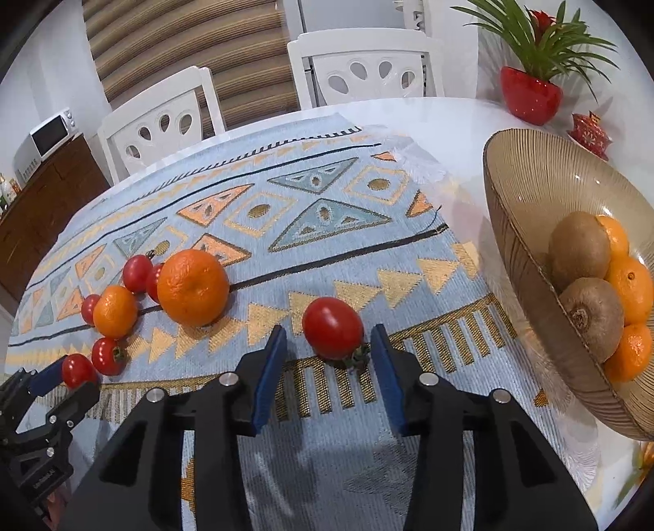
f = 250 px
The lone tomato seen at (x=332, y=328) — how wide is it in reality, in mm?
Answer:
Approximately 30mm.
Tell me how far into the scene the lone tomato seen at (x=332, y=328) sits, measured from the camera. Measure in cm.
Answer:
It's roughly 10.7cm from the lens.
